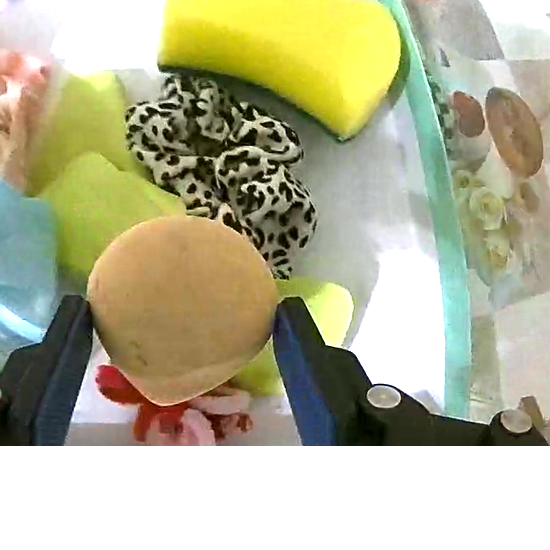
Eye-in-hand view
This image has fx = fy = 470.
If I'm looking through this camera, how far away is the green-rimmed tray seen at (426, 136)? roughly 192 millimeters
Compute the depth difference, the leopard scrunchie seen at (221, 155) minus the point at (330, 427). roughly 88 millimeters
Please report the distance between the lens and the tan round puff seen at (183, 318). roughly 111 millimeters
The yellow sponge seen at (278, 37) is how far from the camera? roughly 172 millimeters
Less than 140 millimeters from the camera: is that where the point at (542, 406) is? no
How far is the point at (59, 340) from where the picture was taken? roughly 90 millimeters
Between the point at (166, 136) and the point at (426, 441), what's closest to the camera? the point at (426, 441)
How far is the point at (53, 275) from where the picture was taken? roughly 139 millimeters
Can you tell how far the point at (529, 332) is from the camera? roughly 207 millimeters
